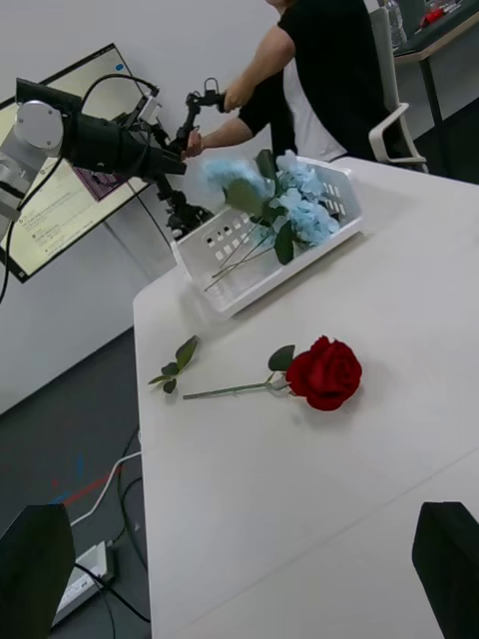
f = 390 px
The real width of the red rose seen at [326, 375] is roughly 8.4 cm.
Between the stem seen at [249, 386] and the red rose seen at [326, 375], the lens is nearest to the red rose.
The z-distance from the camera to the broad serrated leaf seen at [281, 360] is 56.3 cm.
